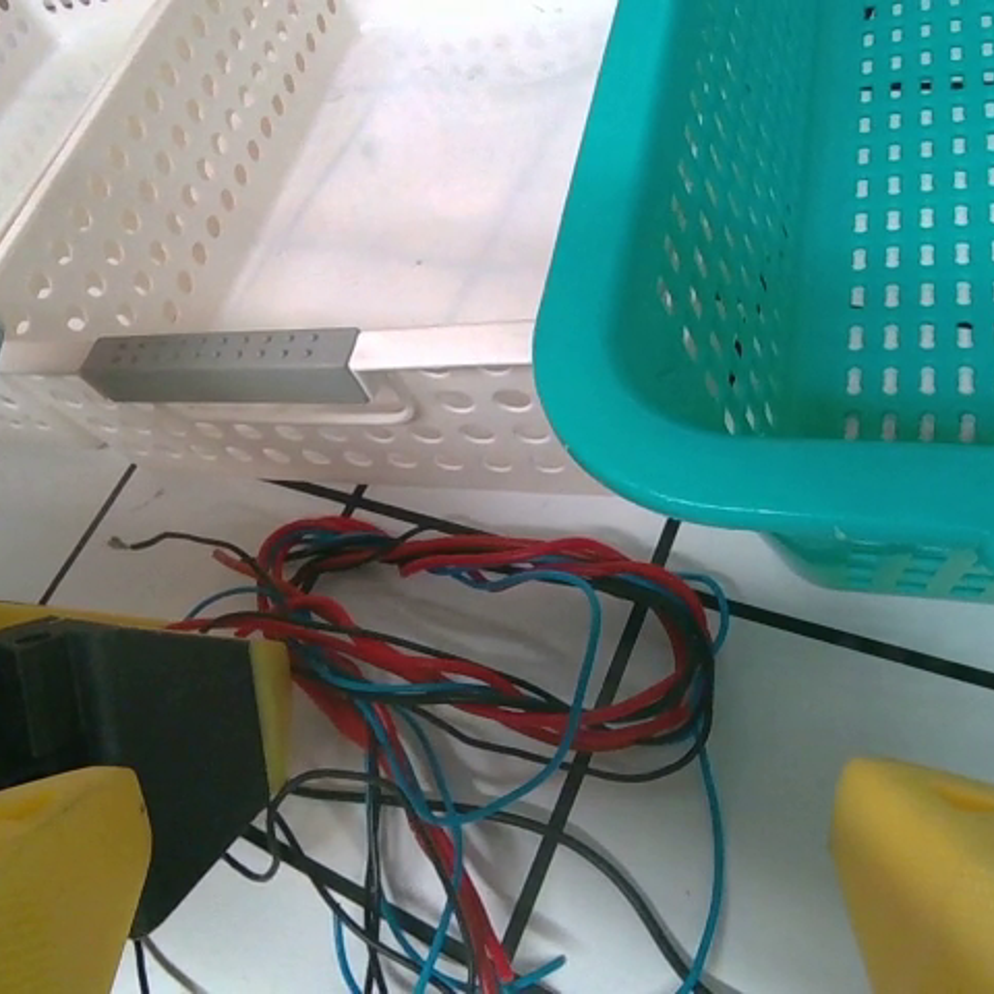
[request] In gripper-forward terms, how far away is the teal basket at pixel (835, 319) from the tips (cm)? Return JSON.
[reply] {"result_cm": 16.5}
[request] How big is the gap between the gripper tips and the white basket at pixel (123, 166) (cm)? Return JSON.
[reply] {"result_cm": 27.8}
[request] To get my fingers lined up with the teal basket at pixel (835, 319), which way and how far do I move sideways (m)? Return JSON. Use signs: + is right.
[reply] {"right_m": 0.102}
